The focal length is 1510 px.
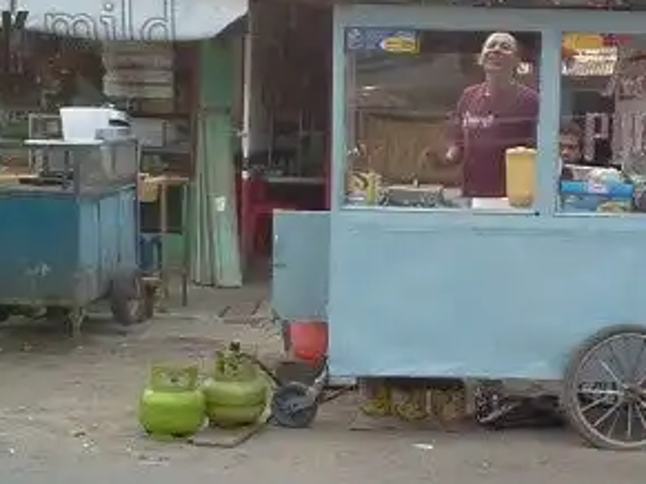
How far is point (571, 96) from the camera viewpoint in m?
7.21

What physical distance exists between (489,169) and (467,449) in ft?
4.48

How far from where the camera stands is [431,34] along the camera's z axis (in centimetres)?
725

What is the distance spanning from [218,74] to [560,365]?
5.96 meters

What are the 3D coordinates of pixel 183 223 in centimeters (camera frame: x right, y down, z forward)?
(-113, -15, 1250)

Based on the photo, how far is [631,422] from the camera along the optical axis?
7.25 metres

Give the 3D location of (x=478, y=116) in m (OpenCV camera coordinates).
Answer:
(0.76, -0.61, 7.33)

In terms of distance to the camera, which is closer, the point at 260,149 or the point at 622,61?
the point at 622,61

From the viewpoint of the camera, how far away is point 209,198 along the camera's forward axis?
1238cm

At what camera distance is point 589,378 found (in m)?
7.22

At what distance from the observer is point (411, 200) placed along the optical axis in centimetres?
740

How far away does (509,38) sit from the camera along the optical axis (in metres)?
7.18

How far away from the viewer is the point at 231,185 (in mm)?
12411

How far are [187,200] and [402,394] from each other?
5.14 metres

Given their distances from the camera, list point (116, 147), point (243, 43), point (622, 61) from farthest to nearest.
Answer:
point (243, 43), point (116, 147), point (622, 61)

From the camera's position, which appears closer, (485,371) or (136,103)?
(485,371)

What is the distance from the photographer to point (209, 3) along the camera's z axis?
11.1 metres

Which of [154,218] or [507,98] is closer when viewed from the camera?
[507,98]

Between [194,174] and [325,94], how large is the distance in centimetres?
164

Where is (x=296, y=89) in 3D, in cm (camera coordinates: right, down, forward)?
(-23, -135, 1346)

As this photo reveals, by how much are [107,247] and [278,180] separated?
10.0ft

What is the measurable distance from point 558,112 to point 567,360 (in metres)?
1.20

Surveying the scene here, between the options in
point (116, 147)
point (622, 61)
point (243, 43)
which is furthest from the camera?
point (243, 43)
